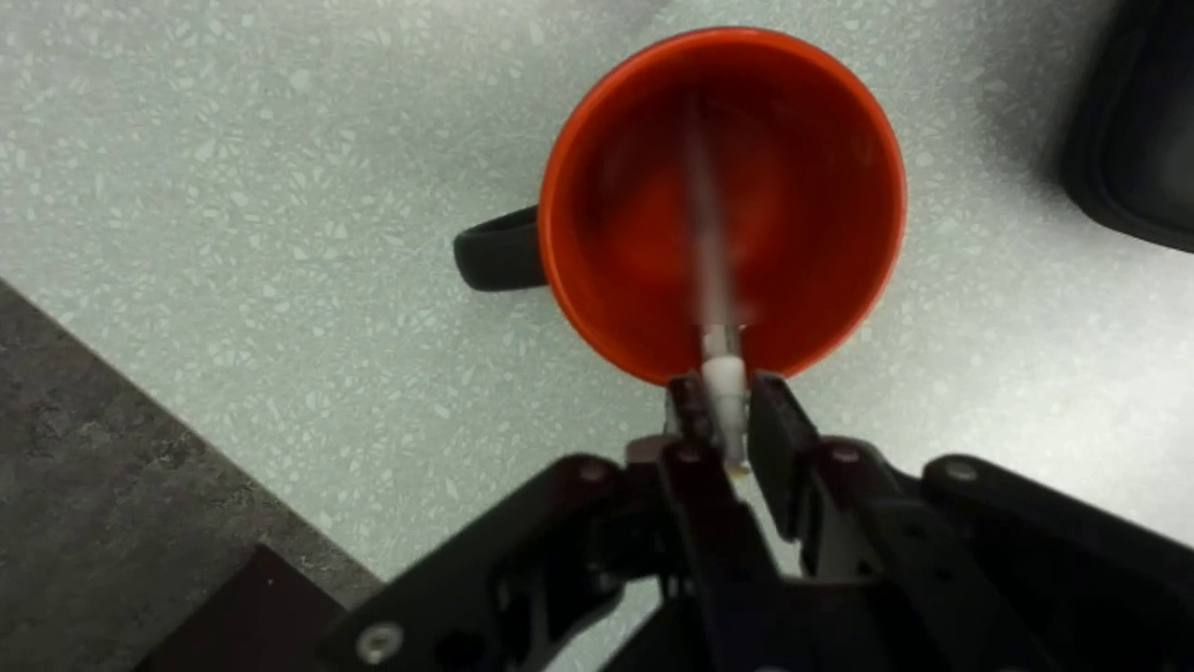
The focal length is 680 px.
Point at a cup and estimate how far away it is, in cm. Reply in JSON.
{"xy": [798, 129], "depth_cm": 20.0}
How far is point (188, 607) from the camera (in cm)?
121.1
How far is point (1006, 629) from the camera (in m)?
0.076
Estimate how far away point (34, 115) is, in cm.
24.2
